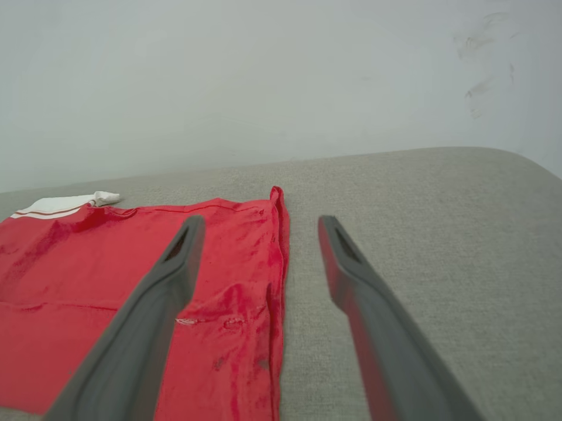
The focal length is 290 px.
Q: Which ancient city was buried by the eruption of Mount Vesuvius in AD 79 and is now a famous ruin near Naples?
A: Pompeii
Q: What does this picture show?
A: A red piece of fabric lies on a grey surface in front of a pale wall, with the gripper's dark fingers in the foreground.
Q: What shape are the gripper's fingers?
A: They are long and tapered, getting narrower towards blunt tips.
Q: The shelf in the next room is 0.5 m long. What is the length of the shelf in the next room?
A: 0.5 m
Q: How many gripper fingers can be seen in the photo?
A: Two
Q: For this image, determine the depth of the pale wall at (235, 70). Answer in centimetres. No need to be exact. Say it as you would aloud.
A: fifty-three centimetres
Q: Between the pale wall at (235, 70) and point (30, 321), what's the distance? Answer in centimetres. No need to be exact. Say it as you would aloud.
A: forty-nine centimetres
